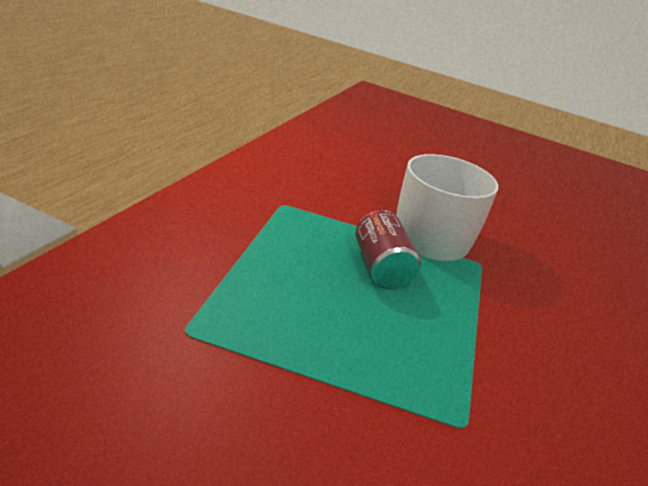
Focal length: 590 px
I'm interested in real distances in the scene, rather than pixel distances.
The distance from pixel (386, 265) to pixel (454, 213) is 6 inches.
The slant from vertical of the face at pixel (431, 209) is 1 deg.
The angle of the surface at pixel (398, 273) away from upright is 0 deg.
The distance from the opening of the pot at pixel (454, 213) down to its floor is 5 inches.
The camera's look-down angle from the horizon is 32 deg.
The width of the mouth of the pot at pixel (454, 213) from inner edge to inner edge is 6 inches.
